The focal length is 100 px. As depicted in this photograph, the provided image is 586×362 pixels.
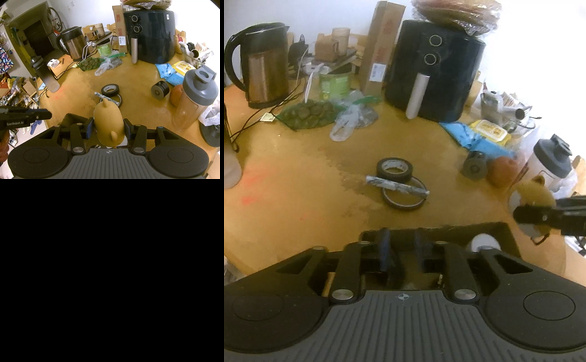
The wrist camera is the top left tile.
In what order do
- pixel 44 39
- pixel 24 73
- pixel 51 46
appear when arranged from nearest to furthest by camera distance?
pixel 24 73 → pixel 44 39 → pixel 51 46

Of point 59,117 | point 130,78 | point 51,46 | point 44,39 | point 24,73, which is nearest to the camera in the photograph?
point 59,117

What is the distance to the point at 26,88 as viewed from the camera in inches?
51.92

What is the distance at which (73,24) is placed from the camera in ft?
5.03

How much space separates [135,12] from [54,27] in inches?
89.28

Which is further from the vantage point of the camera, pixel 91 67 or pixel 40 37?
pixel 40 37

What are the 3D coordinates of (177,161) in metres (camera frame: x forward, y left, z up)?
(0.040, -0.040, -0.038)

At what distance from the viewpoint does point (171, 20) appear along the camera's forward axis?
32.6 cm

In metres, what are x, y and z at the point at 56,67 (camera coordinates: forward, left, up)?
(0.799, 0.463, 0.242)

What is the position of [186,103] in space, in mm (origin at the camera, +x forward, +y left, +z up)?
(181, -172, -17)

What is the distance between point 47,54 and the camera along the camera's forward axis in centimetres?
375.2

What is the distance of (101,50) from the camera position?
0.61m

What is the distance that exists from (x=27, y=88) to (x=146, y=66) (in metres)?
1.77

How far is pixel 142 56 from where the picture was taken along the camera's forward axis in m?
0.51

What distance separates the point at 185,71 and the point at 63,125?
0.52 metres

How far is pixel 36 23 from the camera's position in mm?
2689

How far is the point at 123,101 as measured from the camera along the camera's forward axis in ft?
1.27

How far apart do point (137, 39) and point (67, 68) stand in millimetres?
529

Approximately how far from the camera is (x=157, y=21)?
32.1 cm

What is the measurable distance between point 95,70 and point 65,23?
6.497 feet

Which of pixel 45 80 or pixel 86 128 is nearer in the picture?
pixel 86 128

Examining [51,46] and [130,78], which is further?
[51,46]

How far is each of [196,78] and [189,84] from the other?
0.072ft
